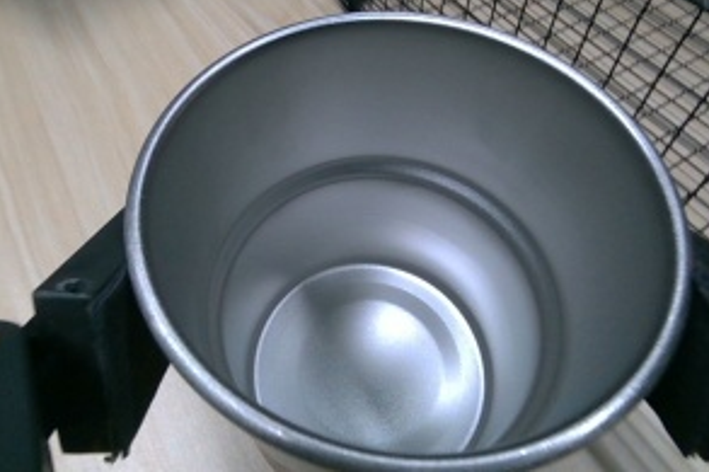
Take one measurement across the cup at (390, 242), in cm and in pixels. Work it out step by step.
True span ≈ 7.1 cm
Edge pixels: (127, 242), (686, 242)
Span in pixels = 686 - 127 = 559 px
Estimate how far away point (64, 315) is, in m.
0.06
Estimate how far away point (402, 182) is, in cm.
11.2
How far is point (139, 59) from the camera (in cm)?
27.9
